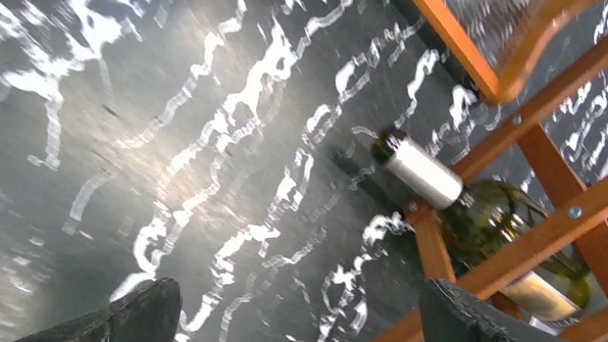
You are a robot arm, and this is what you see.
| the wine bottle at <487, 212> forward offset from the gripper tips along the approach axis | 14 centimetres |
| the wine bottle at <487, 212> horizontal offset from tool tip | Right by 13 centimetres |
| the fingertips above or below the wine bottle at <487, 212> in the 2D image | Below |
